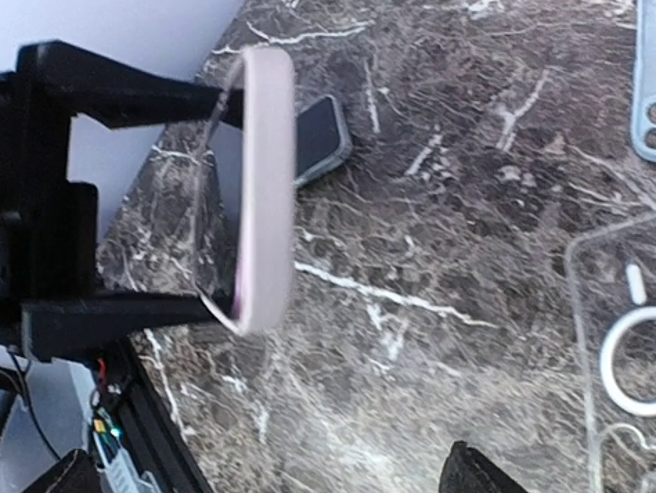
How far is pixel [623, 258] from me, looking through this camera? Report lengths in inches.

9.1 in

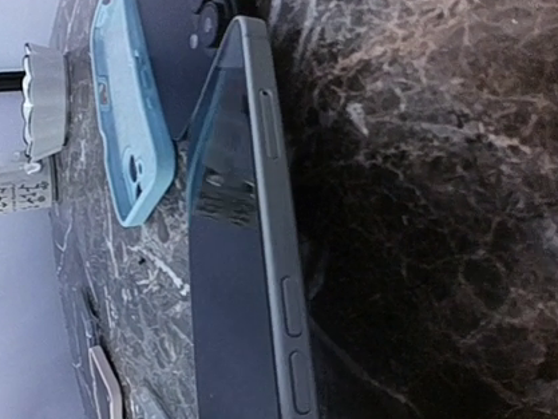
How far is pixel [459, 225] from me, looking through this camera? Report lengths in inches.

3.3 in

